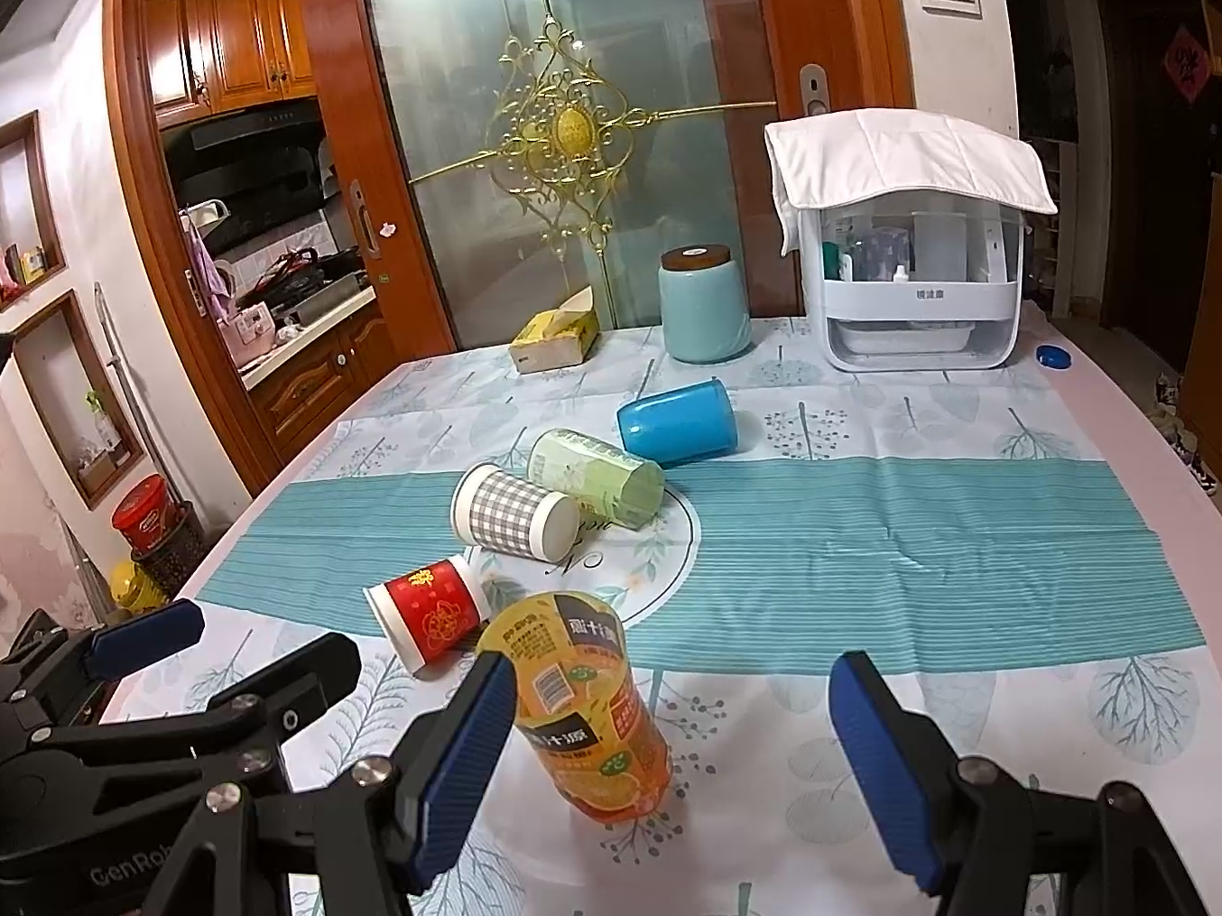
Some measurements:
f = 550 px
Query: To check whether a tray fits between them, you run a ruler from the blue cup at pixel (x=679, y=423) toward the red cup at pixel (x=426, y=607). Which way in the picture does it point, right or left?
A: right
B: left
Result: B: left
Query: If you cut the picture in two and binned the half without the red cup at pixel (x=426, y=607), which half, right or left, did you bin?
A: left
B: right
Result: B: right
